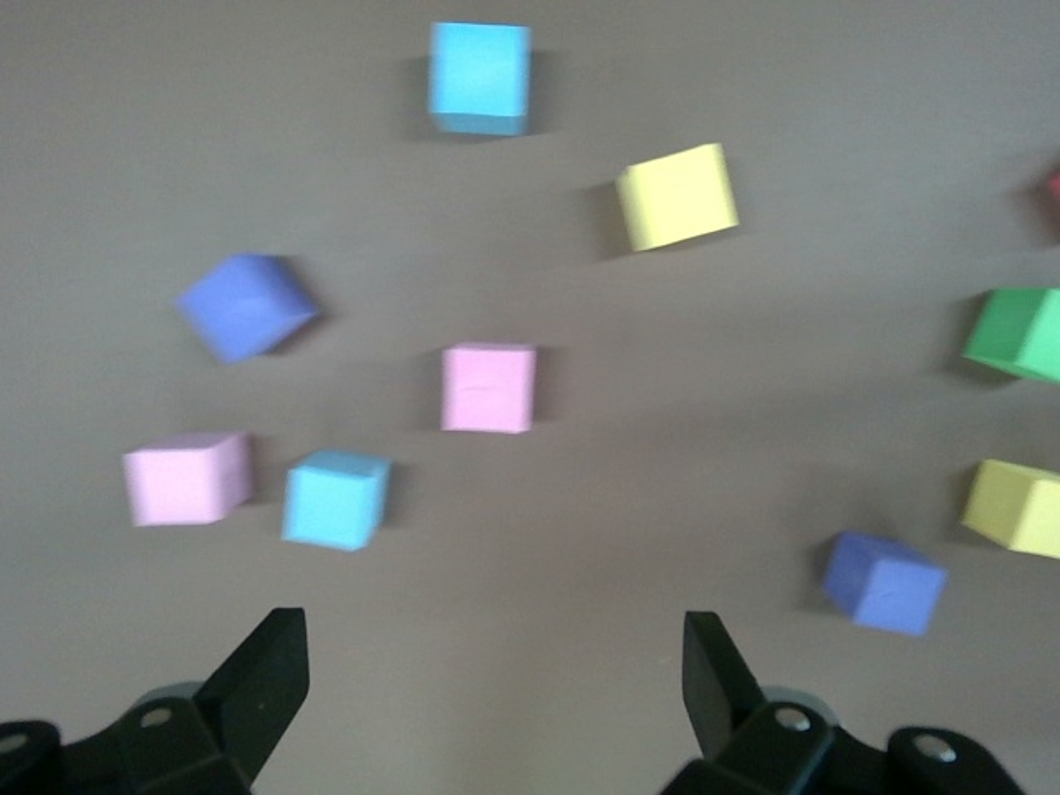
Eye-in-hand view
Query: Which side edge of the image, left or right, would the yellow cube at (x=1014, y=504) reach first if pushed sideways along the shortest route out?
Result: right
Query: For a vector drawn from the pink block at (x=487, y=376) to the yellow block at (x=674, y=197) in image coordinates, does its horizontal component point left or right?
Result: right
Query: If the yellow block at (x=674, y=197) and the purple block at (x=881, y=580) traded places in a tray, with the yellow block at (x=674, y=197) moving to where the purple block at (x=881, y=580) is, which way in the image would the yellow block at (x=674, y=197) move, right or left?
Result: right
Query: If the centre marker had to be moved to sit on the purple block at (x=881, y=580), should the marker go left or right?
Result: right
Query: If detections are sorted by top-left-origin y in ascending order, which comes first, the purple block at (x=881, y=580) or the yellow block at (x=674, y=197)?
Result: the yellow block
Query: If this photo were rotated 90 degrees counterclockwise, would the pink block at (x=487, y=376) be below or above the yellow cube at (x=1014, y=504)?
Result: below
